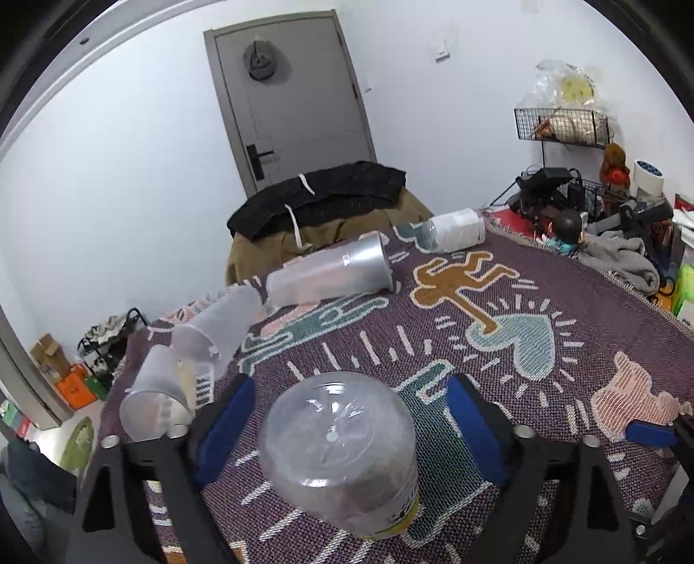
- How far away does the point at (390, 509) sit from the point where this was shot?
- about 0.088 metres
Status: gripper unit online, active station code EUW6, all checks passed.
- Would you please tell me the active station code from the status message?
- The active station code is EUW6.
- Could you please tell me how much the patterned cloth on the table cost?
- Sorry, the photo can't show that.
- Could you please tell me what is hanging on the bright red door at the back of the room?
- The door is actually grey, and a dark round object is hanging on it.
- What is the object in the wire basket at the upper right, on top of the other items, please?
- It looks like a clear plastic bag with something yellow in it.
- Say whether the white-labelled bottle at (451, 230) is located less than 0.2 metres from the camera that shot this. (Y/N)
- N
